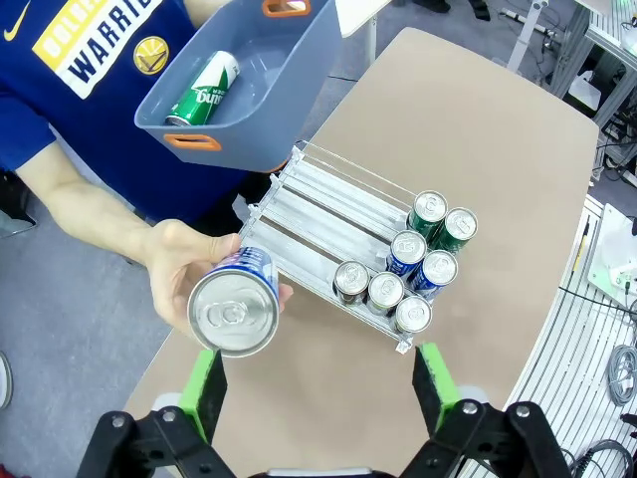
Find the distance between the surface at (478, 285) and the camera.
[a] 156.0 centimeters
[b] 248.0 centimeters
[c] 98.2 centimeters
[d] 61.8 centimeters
d
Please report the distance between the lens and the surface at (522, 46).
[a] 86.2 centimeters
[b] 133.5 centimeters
b
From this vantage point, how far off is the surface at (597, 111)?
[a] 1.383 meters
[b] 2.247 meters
a
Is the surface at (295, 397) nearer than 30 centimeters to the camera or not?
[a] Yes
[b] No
b
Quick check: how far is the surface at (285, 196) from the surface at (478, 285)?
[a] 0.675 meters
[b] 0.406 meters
b
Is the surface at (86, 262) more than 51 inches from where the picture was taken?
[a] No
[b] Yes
b
